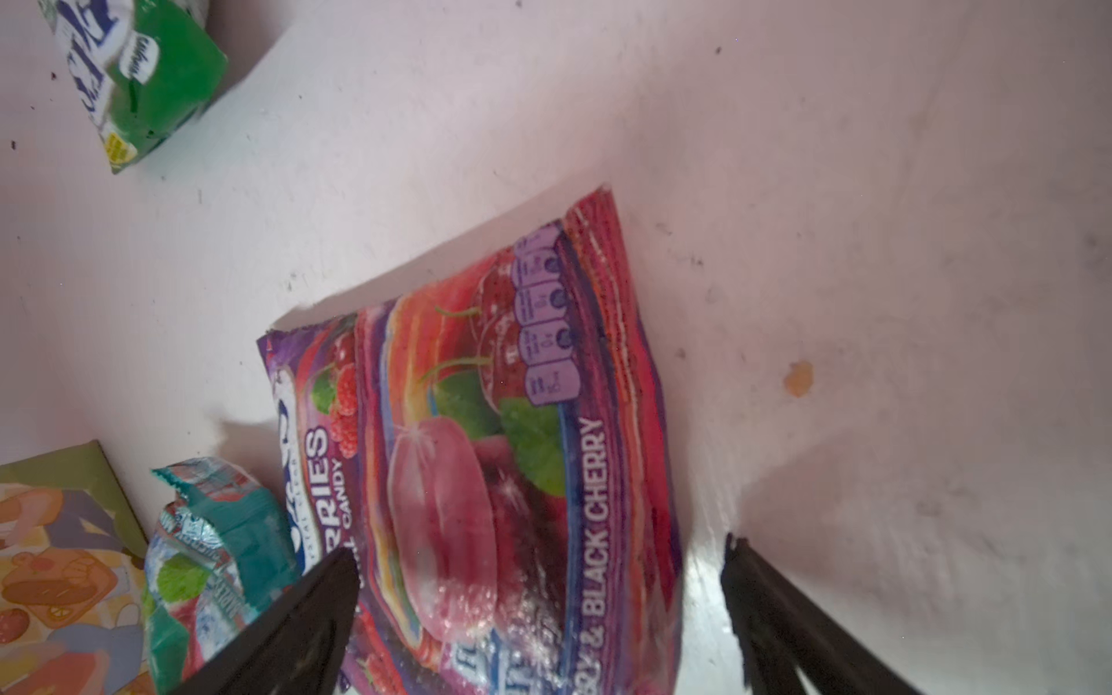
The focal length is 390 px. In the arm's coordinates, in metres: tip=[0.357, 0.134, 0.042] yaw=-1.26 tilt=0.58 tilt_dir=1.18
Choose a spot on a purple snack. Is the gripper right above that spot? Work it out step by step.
Purple snack: at (500, 450)
Spot straight below the gripper: (529, 568)
Offset right in the picture ≈ -0.004 m
Offset up in the picture ≈ 0.029 m
Picture right, in the arm's axes = (cos(yaw), sin(yaw)) = (cos(-1.26), sin(-1.26)) = (0.306, -0.952)
Picture up, in the arm's axes = (-sin(yaw), cos(yaw)) = (0.952, 0.306)
Move = offset right × picture right + offset up × picture up = -0.004 × (0.306, -0.952) + 0.029 × (0.952, 0.306) = (0.026, 0.013) m
Goal = tip + move = (0.357, 0.134) + (0.026, 0.013) = (0.383, 0.147) m
Distance to move = √(0.026² + 0.013²) = 0.029 m
Lined up (within 0.02 m)? 0.029 ≥ 0.02, so no
